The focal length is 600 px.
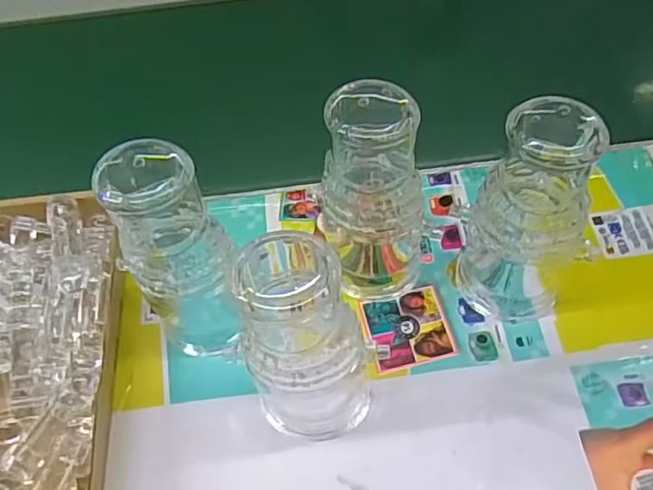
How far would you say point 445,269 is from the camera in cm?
48.4

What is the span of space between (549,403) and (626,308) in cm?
10.2

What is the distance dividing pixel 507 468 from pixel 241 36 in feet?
2.537

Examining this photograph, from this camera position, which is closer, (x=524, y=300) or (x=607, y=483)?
(x=607, y=483)

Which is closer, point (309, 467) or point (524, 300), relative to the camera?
point (309, 467)

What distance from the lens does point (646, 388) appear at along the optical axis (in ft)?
1.368

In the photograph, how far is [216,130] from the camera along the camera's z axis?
1035 mm

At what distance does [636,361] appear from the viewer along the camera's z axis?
1.391 feet

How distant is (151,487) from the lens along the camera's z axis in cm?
40.4

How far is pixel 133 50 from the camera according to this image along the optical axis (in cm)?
91.8

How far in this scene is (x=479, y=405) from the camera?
421 mm

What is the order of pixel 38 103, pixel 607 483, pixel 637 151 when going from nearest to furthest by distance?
1. pixel 607 483
2. pixel 637 151
3. pixel 38 103

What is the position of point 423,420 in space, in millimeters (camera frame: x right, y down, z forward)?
(68, 123, 417)

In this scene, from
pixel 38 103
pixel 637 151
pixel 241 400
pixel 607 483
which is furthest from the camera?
pixel 38 103

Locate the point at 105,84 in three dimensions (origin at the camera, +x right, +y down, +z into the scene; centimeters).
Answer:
(-33.2, -24.1, 92.3)

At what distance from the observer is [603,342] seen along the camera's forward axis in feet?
1.448

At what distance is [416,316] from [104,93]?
2.225 ft

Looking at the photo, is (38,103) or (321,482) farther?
(38,103)

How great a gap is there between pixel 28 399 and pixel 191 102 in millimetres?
675

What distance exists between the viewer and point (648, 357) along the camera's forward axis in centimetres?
42.6

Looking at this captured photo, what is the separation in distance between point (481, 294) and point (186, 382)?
23.6 centimetres

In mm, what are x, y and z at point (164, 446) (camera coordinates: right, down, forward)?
(-110, 138, 416)

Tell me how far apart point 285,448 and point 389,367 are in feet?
0.308
